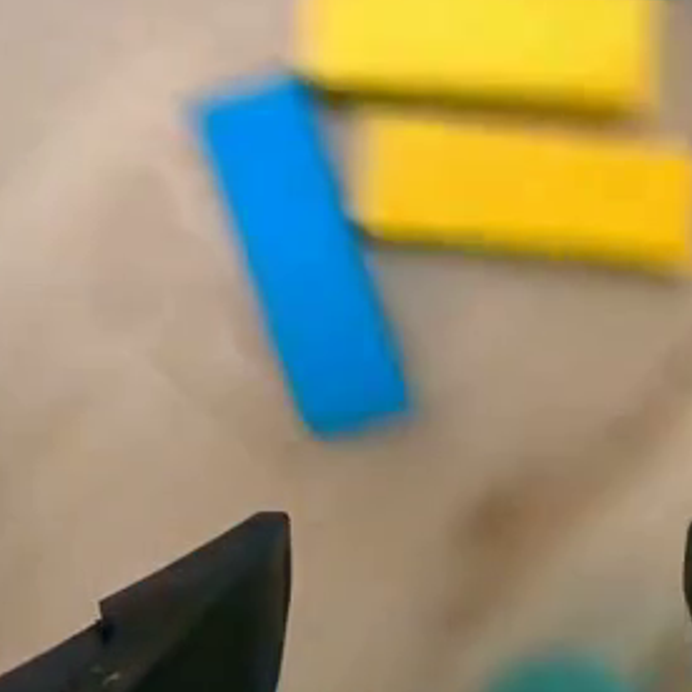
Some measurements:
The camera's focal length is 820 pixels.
The physical length of the blue block at column 329, row 327 comes to roughly 77 mm.
The width across the blue block at column 329, row 327 works out to 25 mm.
The distance from the camera to the yellow block at column 417, row 33 comes out to 174 mm.
The scene depth at the blue block at column 329, row 327 is 179 mm.
